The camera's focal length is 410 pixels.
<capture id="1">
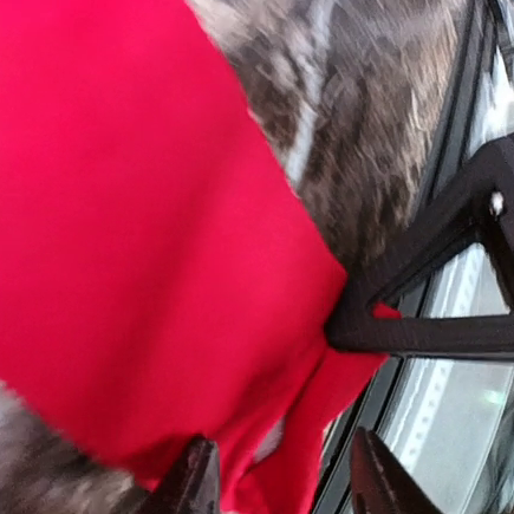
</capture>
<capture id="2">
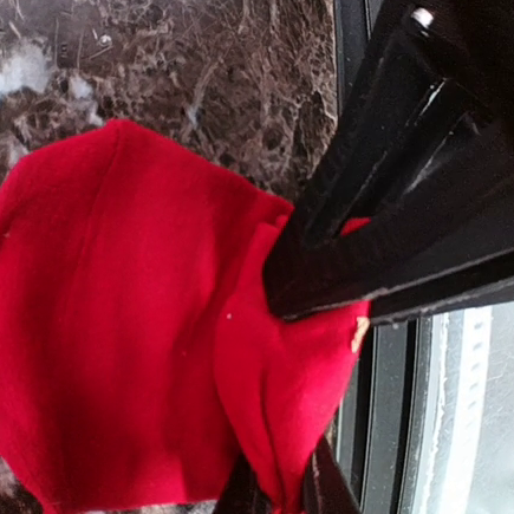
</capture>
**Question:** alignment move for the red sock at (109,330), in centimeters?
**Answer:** left by 3.4 cm, up by 3.8 cm

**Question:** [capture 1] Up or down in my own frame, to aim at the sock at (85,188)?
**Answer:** up

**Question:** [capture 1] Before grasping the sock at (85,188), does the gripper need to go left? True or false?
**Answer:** true

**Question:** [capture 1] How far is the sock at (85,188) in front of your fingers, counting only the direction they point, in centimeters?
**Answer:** about 0.7 cm

